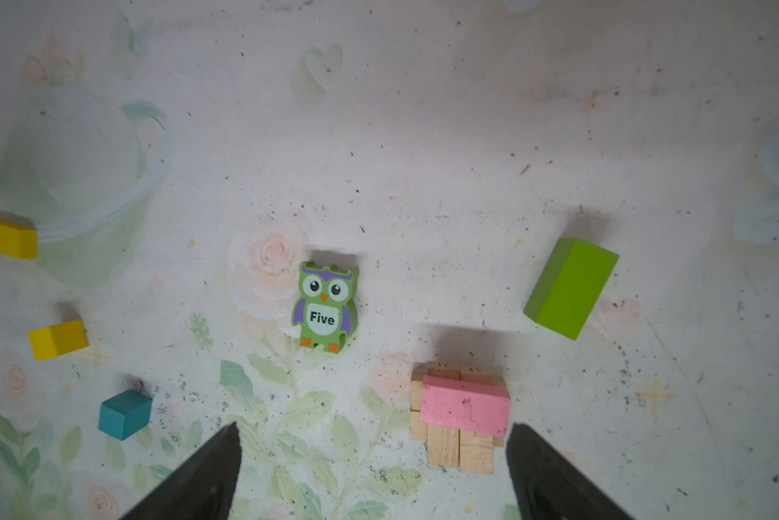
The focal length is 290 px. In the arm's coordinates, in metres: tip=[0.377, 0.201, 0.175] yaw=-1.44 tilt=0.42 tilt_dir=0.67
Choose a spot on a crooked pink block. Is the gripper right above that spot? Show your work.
Crooked pink block: pixel (470, 407)
Where the gripper would land: (413, 315)
Gap right in the image ≈ 0.044 m
Gap up in the image ≈ -0.048 m
Image right, in the arm's axes = (cos(yaw), sin(yaw)) = (cos(-1.44), sin(-1.44)) = (0.130, -0.991)
Image up, in the arm's axes = (-sin(yaw), cos(yaw)) = (0.991, 0.130)
Move = gap right × image right + gap up × image up = 0.044 × (0.130, -0.991) + (-0.048) × (0.991, 0.130) = (-0.042, -0.050) m
Goal = tip + move = (0.377, 0.201) + (-0.042, -0.050) = (0.335, 0.151) m
Distance to move = √((-0.042)² + (-0.050)²) = 0.065 m
Lined up (within 0.02 m)? 0.065 ≥ 0.02, so no
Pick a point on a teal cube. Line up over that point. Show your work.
Teal cube: pixel (127, 410)
Where the gripper would land: (413, 315)
Gap right in the image ≈ -0.285 m
Gap up in the image ≈ -0.098 m
Image right, in the arm's axes = (cos(yaw), sin(yaw)) = (cos(-1.44), sin(-1.44)) = (0.130, -0.991)
Image up, in the arm's axes = (-sin(yaw), cos(yaw)) = (0.991, 0.130)
Move = gap right × image right + gap up × image up = -0.285 × (0.130, -0.991) + (-0.098) × (0.991, 0.130) = (-0.134, 0.270) m
Goal = tip + move = (0.377, 0.201) + (-0.134, 0.270) = (0.243, 0.471) m
Distance to move = √((-0.134)² + 0.270²) = 0.301 m
Lined up already (within 0.02 m)? 0.301 ≥ 0.02, so no
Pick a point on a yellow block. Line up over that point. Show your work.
Yellow block: pixel (58, 340)
Where the gripper would land: (413, 315)
Gap right in the image ≈ -0.362 m
Gap up in the image ≈ -0.032 m
Image right, in the arm's axes = (cos(yaw), sin(yaw)) = (cos(-1.44), sin(-1.44)) = (0.130, -0.991)
Image up, in the arm's axes = (-sin(yaw), cos(yaw)) = (0.991, 0.130)
Move = gap right × image right + gap up × image up = -0.362 × (0.130, -0.991) + (-0.032) × (0.991, 0.130) = (-0.079, 0.355) m
Goal = tip + move = (0.377, 0.201) + (-0.079, 0.355) = (0.298, 0.556) m
Distance to move = √((-0.079)² + 0.355²) = 0.364 m
Lined up already (within 0.02 m)? 0.364 ≥ 0.02, so no
